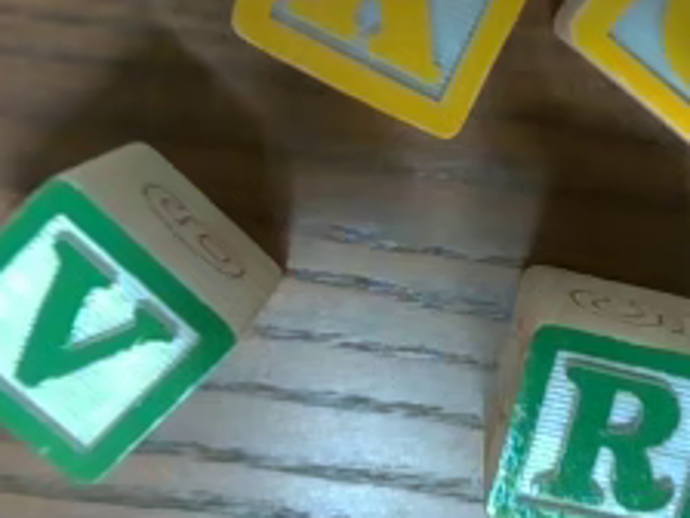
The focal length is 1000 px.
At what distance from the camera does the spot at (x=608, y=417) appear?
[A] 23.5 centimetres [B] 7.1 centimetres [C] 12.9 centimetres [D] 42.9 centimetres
[C]
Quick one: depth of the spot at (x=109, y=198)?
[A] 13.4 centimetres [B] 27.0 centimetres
[A]
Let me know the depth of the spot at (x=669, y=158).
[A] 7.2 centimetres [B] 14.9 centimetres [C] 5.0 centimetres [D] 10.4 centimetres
[B]
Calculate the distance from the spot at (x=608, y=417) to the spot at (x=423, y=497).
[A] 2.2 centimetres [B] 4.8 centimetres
[B]
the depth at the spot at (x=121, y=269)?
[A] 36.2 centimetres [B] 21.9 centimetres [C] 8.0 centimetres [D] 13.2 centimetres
[D]
